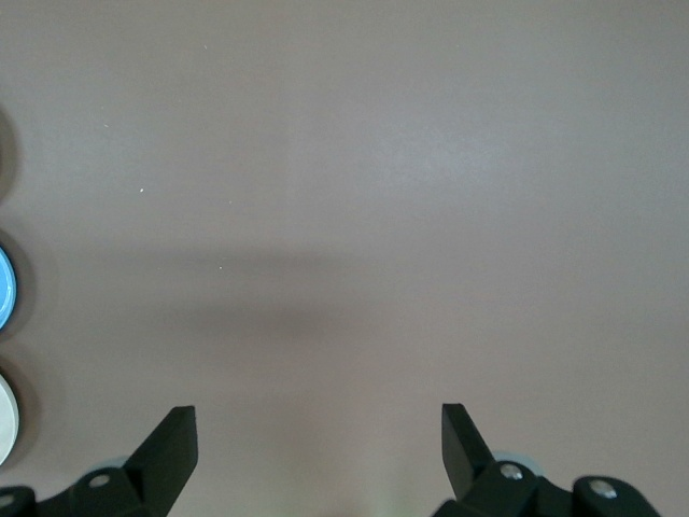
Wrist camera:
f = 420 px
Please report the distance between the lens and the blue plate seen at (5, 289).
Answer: Around 24.1 inches.
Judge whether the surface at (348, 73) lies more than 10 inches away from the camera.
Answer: Yes.
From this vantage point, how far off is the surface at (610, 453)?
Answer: Around 24.9 inches.
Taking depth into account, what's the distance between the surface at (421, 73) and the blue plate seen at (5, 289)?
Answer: Around 26.7 inches.
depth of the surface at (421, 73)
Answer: Around 22.2 inches.
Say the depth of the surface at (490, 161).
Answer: Around 22.7 inches.
